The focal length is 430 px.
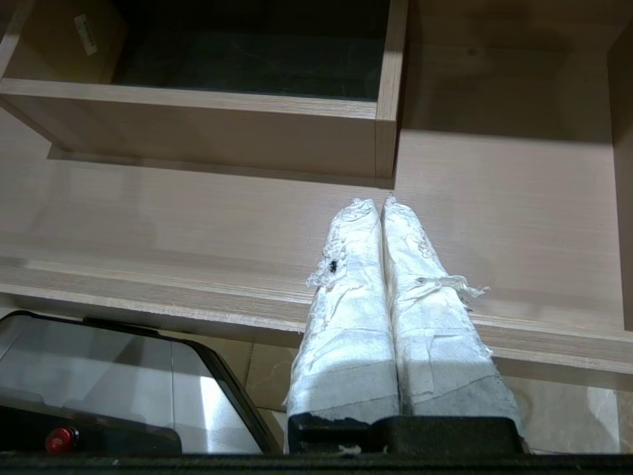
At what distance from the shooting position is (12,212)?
1.767ft

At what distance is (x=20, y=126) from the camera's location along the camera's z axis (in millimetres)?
576

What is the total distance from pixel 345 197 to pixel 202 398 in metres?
0.264

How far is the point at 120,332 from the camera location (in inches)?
18.68

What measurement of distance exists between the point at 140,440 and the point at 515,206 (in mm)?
465

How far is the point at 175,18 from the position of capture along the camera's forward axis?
641mm

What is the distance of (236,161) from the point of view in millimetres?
504

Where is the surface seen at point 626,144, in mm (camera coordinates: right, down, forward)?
(335, -101, 436)

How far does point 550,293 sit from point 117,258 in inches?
18.78

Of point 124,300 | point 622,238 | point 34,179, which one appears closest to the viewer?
point 124,300

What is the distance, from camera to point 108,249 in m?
0.506

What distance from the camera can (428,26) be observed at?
1.699ft

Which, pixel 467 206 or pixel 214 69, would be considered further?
pixel 214 69

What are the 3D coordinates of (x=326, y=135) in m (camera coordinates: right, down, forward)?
(0.010, -0.101, 0.423)

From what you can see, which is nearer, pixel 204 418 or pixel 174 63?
pixel 204 418

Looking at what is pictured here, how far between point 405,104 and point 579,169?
0.215 m

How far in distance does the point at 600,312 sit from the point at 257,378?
18.83 inches

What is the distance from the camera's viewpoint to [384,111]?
386 mm

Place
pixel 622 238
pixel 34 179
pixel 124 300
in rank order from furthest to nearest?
pixel 34 179, pixel 622 238, pixel 124 300

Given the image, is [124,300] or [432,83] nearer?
[124,300]

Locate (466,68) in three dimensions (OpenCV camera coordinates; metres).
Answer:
(0.190, -0.214, 0.525)

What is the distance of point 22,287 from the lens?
30.2cm

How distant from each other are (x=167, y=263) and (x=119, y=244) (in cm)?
6.6
